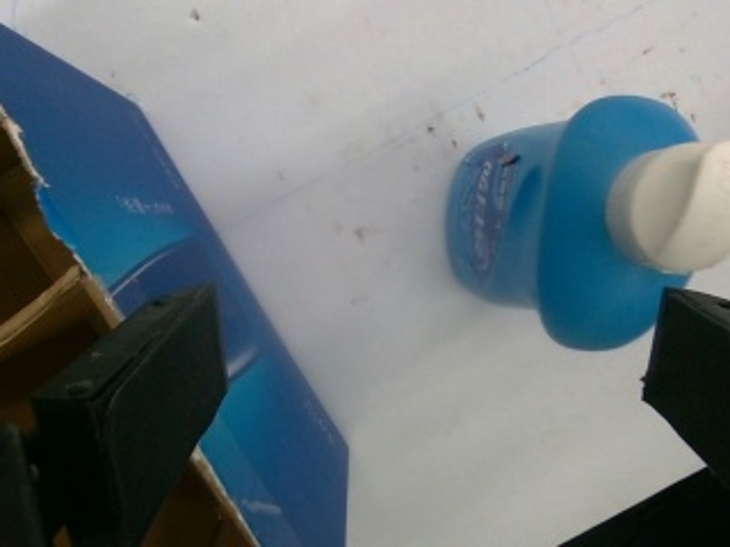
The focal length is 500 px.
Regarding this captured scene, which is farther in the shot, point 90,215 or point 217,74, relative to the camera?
point 217,74

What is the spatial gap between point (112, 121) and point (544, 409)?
0.984ft

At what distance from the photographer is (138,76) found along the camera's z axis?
29.0cm

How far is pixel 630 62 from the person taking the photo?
0.298m

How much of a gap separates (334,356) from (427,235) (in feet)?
0.316

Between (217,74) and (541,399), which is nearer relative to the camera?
(217,74)

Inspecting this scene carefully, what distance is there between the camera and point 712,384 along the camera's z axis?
7.9 cm

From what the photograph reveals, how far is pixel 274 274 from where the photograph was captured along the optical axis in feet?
1.009

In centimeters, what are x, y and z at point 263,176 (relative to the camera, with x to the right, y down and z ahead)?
(-6.0, -5.8, 30.0)

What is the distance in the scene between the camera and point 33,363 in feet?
0.795

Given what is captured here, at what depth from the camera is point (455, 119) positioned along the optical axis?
0.299 m

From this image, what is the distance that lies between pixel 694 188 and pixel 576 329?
6.0cm

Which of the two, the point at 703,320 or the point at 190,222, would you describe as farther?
the point at 190,222

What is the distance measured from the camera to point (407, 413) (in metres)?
0.322

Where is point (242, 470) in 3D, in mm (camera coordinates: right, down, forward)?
(-41, 67, 169)

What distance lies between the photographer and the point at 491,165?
21.9 centimetres

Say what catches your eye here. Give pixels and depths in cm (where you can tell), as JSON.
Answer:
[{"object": "bottle", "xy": [573, 229], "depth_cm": 14.2}, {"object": "box", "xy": [39, 297]}]

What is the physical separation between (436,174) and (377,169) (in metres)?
0.037
